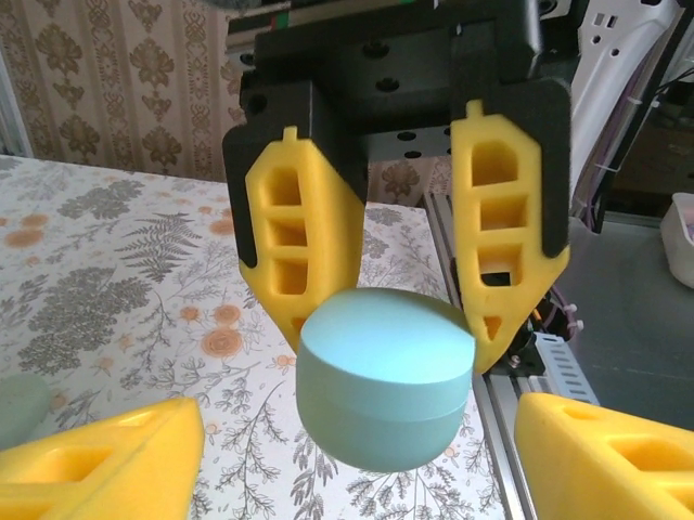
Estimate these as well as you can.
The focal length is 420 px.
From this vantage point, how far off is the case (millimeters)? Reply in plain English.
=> I'd estimate 78 millimetres.
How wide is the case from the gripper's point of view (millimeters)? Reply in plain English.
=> 37 millimetres or so.
